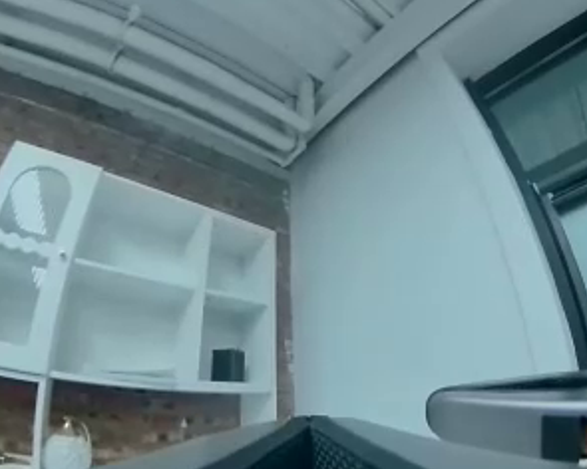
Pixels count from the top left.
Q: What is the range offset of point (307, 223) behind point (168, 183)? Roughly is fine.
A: 0.25m
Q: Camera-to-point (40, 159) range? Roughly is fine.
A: 0.78m
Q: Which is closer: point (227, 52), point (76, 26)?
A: point (76, 26)
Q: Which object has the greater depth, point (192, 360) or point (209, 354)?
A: point (209, 354)
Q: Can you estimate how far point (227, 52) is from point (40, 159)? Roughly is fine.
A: 1.18m
